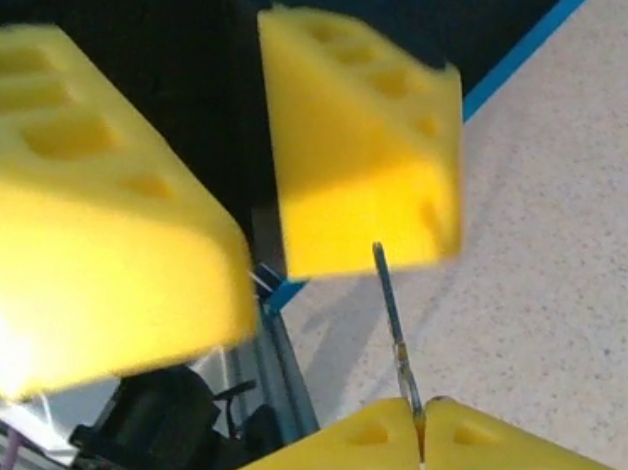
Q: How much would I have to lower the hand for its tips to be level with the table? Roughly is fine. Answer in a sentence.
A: The tool tip's height over the table is 230mm.
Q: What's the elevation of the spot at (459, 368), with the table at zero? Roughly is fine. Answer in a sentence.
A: Measured up from the table, the spot at (459, 368) is at 0mm.
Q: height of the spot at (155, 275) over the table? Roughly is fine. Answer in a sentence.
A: Relative to the table, the height of the spot at (155, 275) is 274mm.
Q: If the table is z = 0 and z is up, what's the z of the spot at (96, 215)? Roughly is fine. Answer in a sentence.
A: Measured up from the table, the spot at (96, 215) is at 283mm.
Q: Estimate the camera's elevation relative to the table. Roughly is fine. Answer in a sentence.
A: The lens's height over the table is 292mm.
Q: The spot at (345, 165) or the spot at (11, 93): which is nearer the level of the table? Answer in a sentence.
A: The one that's lower is the spot at (345, 165).
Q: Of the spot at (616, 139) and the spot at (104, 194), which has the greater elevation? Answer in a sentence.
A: The one that's higher is the spot at (104, 194).
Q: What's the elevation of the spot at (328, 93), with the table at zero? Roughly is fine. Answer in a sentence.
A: Measured up from the table, the spot at (328, 93) is at 265mm.
